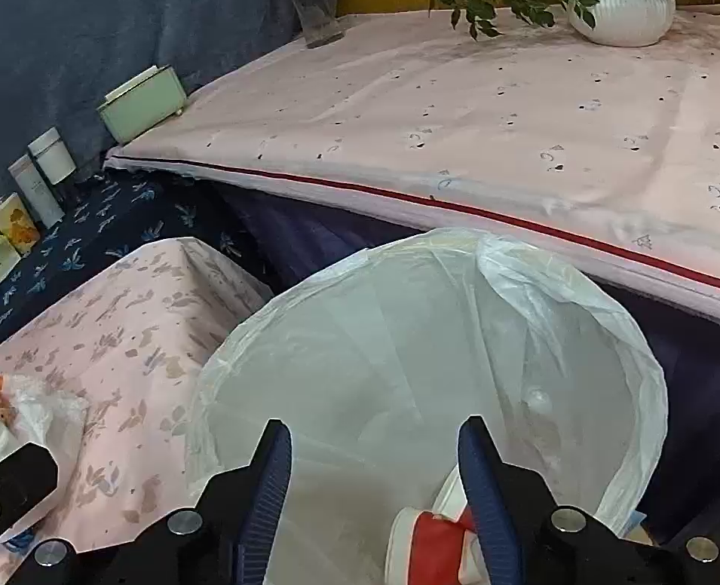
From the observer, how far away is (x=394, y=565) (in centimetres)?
33.4

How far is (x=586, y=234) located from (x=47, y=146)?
3.694 feet

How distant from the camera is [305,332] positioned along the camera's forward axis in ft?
1.09

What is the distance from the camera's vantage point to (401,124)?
441 mm

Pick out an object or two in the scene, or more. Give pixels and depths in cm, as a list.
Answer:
- white plastic-lined trash bin (635, 354): 18.7 cm

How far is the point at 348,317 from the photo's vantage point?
0.34 m

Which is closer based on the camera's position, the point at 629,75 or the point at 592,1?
the point at 629,75

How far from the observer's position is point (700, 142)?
0.909 feet

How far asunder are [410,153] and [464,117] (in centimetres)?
8.4

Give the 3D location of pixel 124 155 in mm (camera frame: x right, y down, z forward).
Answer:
(-502, -296, 878)

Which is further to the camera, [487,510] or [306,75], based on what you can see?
[306,75]

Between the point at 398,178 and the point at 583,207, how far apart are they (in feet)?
0.49

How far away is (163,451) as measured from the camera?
0.27m

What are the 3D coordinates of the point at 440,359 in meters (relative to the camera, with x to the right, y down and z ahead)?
(0.064, 0.053, 0.368)

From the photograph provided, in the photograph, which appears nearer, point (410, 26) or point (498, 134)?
point (498, 134)

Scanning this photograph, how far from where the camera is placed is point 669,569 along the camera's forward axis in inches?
2.35

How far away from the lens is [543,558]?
67 mm

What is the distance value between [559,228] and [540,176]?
0.05 meters
